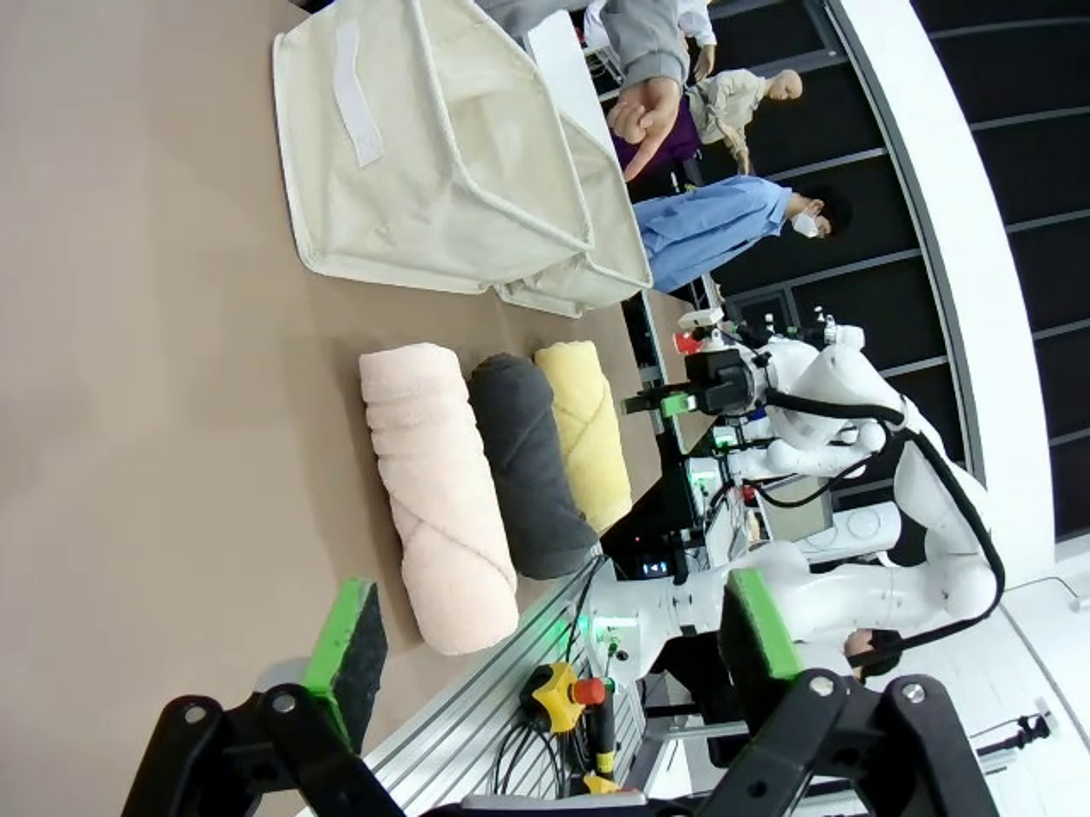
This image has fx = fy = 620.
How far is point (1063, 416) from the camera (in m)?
3.197
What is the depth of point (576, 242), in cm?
54.4
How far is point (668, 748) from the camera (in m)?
1.151
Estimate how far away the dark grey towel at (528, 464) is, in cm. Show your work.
Real span ≈ 20.6 cm
Opposite edges: (495, 355), (562, 573)
Apparent span = √((562 − 495)² + (573 − 355)²) = 228 px
Distance from the camera = focal length × real span / apparent span = 620 × 20.6 / 228 = 56.0 cm
